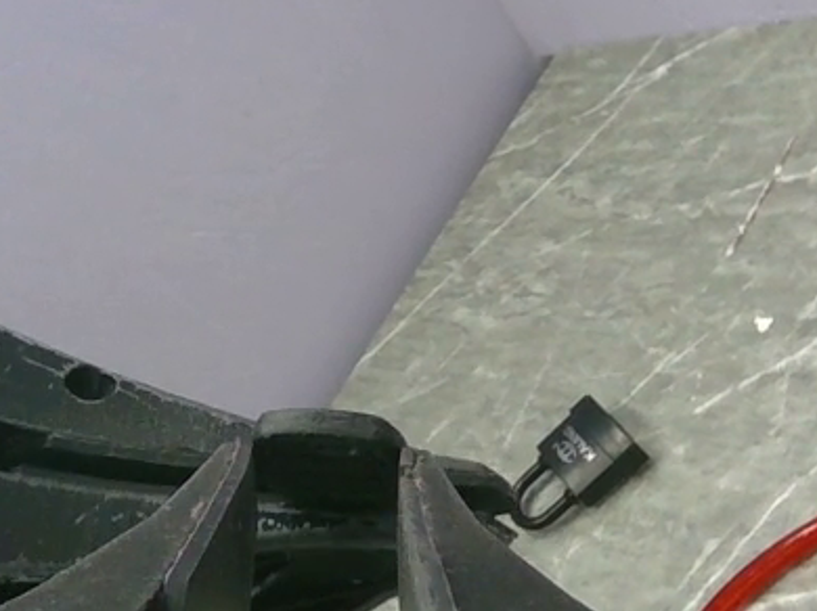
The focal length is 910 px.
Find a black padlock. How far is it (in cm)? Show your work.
Position in the image: (589, 453)
Endpoints: (539, 446), (596, 502)
Size in the image = sqrt((596 - 539)^2 + (502 - 446)^2) = 80 px
True size: about 4.8 cm
Distance = focal length * true size / size in the image = 910 * 4.8 / 80 = 54.6 cm
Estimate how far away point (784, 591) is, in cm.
45.2
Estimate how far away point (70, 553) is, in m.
0.154
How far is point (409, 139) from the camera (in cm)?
81.4
